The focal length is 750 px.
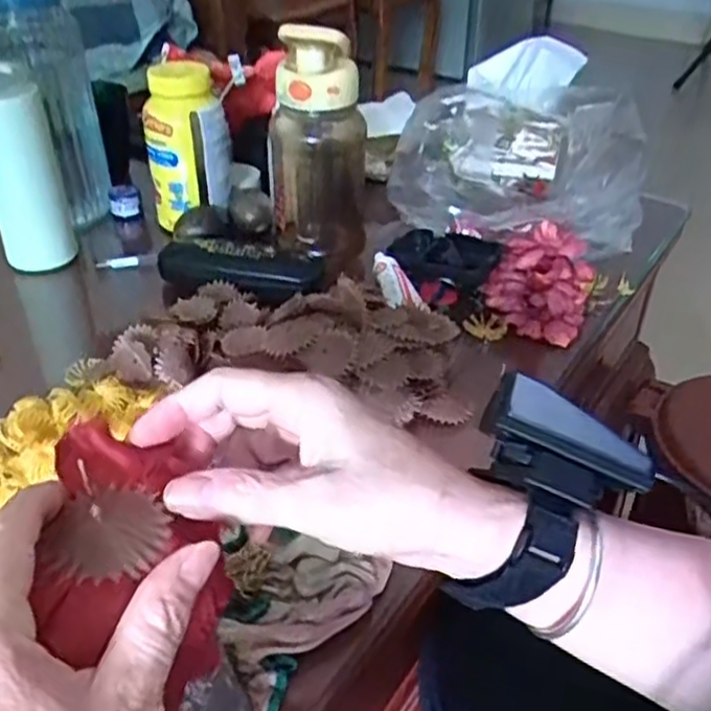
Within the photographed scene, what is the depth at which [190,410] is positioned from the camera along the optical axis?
12.61 inches

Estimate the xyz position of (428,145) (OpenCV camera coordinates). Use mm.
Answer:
(71, -206, 740)

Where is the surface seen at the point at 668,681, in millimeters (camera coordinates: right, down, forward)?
(136, 142, 327)

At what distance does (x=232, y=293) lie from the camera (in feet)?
2.191

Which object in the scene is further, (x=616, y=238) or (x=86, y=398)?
(x=616, y=238)

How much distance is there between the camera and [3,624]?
0.710 ft

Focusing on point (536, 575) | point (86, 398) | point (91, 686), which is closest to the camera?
point (91, 686)

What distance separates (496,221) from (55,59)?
449 millimetres

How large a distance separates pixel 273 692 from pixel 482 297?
419 mm

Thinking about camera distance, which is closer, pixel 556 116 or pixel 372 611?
pixel 372 611

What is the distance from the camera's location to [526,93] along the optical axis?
808 millimetres

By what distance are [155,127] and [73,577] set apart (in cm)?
57.3

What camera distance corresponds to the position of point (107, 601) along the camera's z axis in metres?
0.257

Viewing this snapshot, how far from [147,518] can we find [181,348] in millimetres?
309

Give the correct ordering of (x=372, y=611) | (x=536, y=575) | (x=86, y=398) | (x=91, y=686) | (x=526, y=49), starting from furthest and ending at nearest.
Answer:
1. (x=526, y=49)
2. (x=86, y=398)
3. (x=372, y=611)
4. (x=536, y=575)
5. (x=91, y=686)

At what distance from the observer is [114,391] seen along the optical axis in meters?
0.556

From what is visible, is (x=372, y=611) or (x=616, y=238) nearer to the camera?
(x=372, y=611)

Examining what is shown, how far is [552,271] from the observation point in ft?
2.155

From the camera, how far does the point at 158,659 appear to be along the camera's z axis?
0.241 m

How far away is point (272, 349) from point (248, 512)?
288mm

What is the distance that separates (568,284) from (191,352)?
33.3 cm

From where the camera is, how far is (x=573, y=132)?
665mm

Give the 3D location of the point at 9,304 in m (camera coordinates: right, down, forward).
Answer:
(-0.377, -0.055, 0.820)
